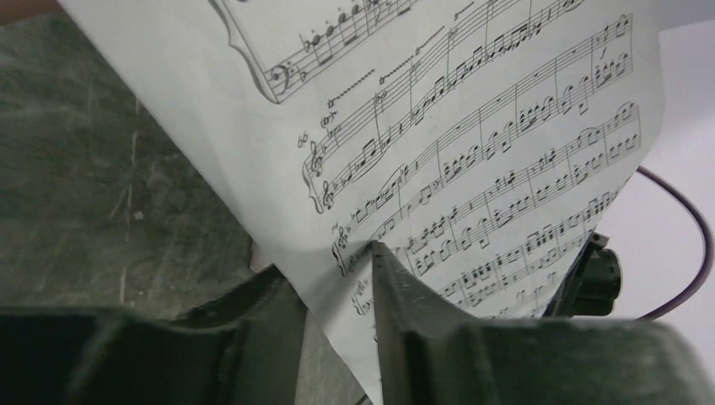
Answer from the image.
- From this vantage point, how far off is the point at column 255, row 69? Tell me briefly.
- About 3.9 in from the camera.
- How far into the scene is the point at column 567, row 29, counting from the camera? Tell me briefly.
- Around 5.8 in.
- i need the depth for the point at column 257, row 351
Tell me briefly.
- Around 2.5 in.
